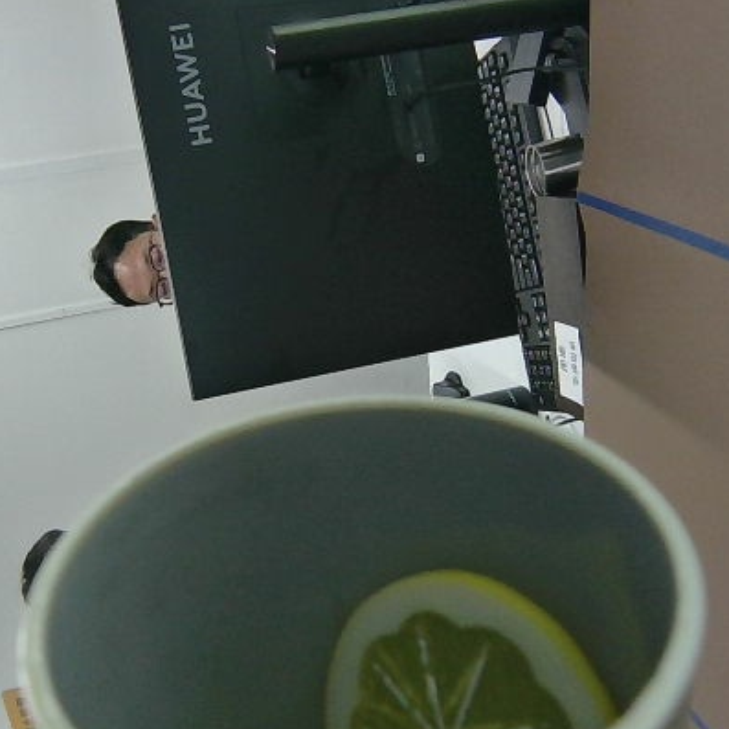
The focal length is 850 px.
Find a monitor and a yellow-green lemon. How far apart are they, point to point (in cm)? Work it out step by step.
Monitor: at (313, 133), depth ≈ 76.1 cm
Yellow-green lemon: at (459, 684), depth ≈ 13.9 cm
Gap across the image ≈ 23.7 cm
Depth gap = 76.1 - 13.9 = 62.2 cm
Straight-line distance = √(gap across the image² + depth gap²) = √(23.7² + 62.2²) = 66.6 cm
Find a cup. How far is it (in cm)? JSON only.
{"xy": [276, 573], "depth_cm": 14.9}
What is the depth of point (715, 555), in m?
0.629
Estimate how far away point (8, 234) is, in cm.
242.1
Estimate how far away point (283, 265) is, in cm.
75.2
